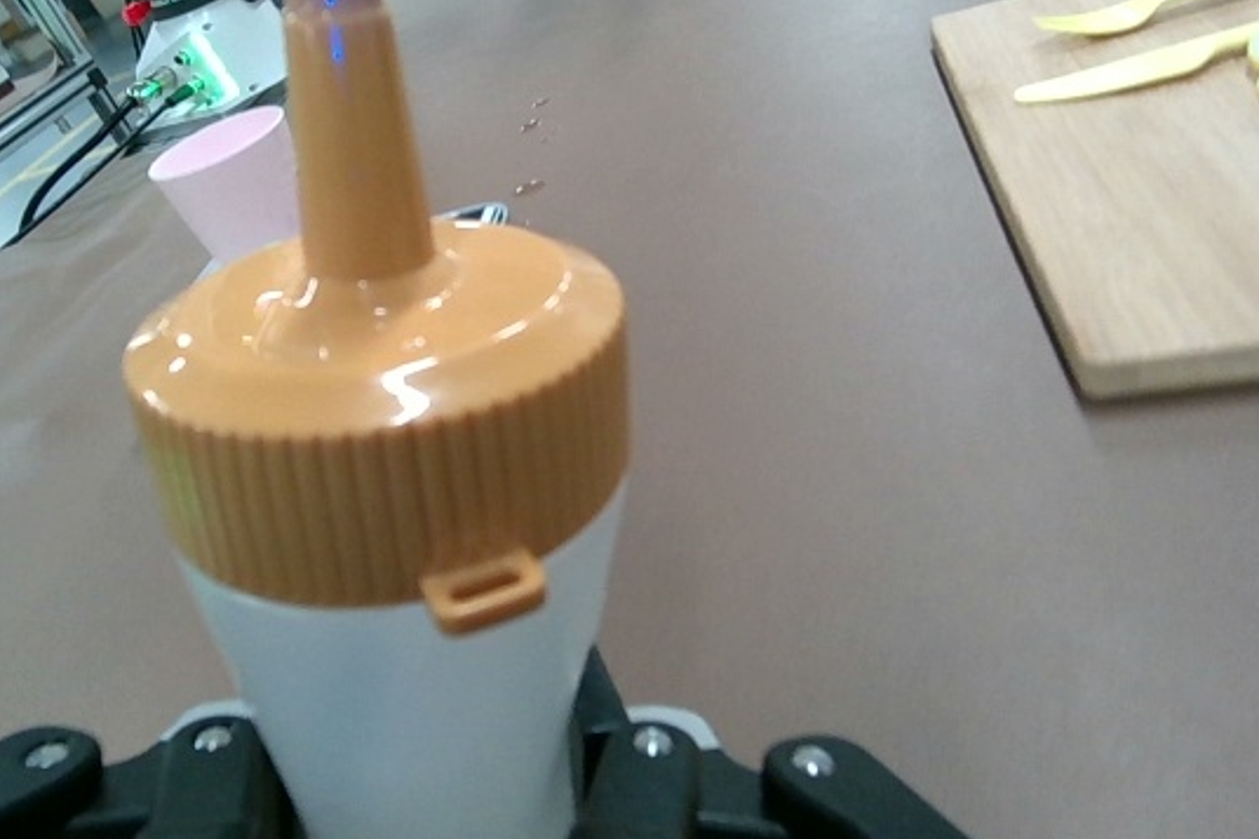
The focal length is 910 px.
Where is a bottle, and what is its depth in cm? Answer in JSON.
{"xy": [384, 403], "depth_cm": 7.2}
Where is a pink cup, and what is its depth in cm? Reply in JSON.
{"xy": [226, 177], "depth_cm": 45.1}
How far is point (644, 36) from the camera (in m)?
0.745
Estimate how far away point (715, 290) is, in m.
0.429
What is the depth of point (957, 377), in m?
0.333
